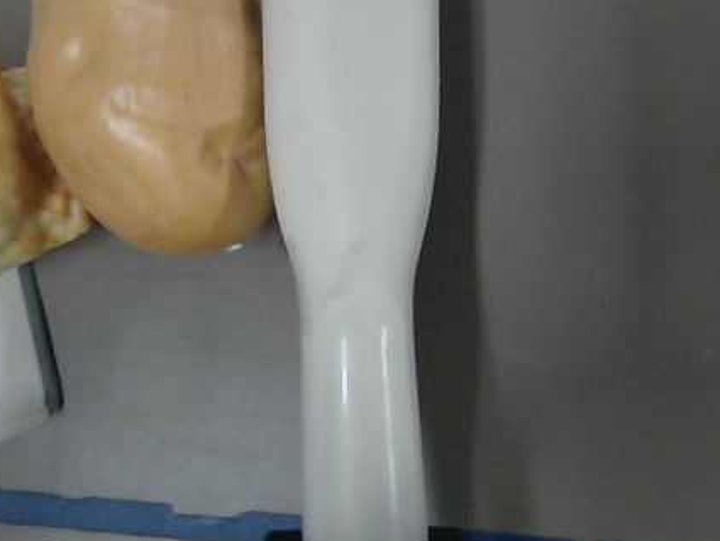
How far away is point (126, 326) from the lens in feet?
0.756

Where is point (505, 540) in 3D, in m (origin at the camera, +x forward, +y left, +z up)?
(0.220, -0.040, -0.075)

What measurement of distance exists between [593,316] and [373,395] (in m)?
0.102

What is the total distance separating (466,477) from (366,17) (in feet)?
0.431

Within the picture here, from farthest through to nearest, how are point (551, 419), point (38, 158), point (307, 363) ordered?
point (551, 419) → point (38, 158) → point (307, 363)

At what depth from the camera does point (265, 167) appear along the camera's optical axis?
0.170 m

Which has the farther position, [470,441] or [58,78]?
[470,441]

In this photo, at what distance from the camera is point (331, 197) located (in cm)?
14.7

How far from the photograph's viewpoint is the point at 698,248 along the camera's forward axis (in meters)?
0.222

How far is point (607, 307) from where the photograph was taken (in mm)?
223

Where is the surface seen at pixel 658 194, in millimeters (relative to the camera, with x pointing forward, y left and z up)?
(224, -82, 21)

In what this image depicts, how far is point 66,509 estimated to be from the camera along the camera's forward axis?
0.228 m

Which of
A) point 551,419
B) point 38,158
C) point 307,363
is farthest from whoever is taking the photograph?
point 551,419

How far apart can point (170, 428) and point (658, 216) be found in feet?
0.494

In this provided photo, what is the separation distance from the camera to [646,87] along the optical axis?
0.225 meters

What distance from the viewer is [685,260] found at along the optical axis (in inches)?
8.75

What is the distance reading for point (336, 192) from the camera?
147 millimetres

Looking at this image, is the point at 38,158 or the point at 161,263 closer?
the point at 38,158

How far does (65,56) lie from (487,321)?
0.425 feet

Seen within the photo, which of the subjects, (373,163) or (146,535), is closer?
(373,163)

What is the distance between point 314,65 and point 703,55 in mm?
130

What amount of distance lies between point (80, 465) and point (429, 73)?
0.155m

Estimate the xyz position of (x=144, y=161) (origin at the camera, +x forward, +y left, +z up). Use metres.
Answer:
(0.162, 0.045, 0.023)
